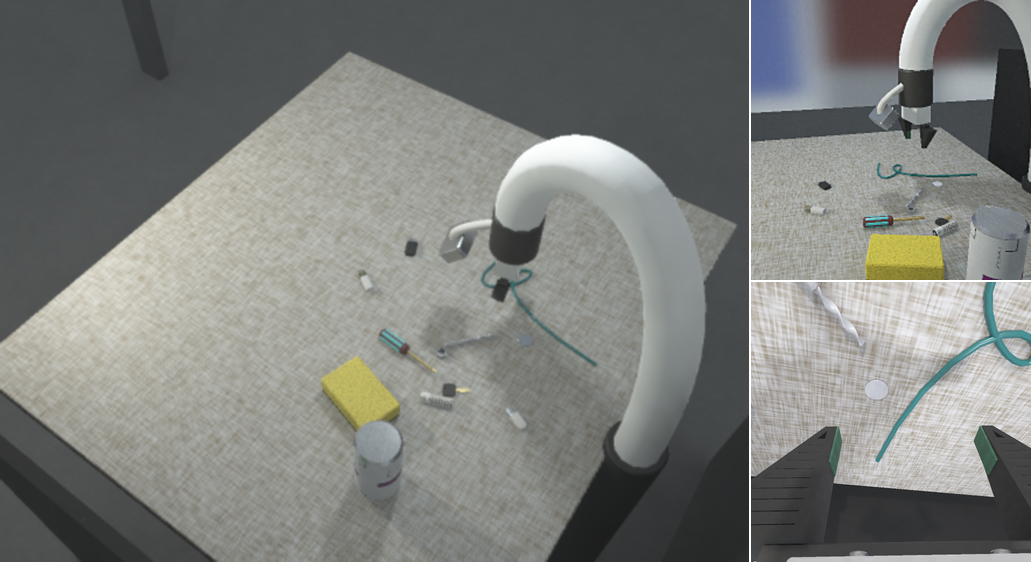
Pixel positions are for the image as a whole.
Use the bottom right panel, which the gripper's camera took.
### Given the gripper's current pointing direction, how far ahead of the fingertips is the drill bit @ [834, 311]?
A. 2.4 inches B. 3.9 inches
B.

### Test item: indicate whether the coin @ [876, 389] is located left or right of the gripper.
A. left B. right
A.

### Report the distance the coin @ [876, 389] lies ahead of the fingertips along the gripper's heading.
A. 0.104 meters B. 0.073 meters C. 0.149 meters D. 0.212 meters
A.

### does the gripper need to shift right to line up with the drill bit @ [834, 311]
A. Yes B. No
B.

